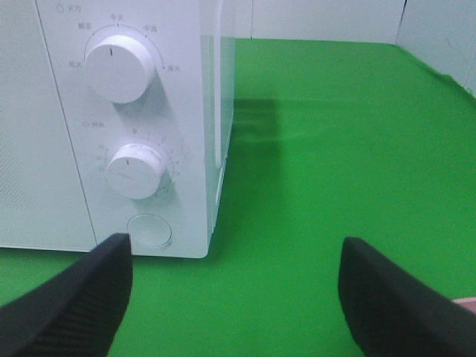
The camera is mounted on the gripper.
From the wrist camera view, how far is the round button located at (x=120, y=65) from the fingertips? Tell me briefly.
Something like 143 mm.
